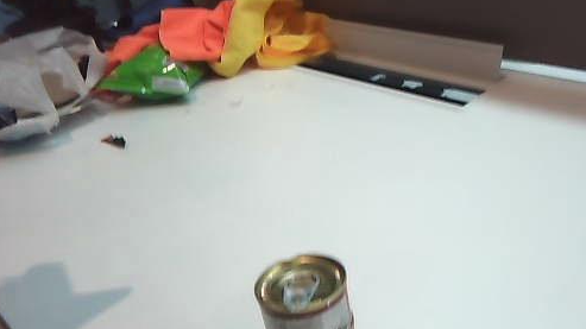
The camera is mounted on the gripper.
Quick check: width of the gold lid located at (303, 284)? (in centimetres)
About 5.3 centimetres
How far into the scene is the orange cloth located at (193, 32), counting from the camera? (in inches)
About 36.4 inches
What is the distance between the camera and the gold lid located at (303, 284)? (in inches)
About 12.6 inches
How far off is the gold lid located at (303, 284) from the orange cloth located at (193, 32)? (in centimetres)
About 73.6 centimetres
